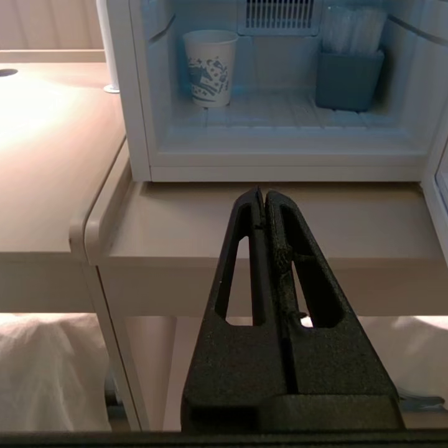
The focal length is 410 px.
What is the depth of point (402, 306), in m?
0.457
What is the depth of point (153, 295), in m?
0.448
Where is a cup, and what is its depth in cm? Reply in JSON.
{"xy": [211, 44], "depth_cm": 50.8}
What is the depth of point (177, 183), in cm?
50.4
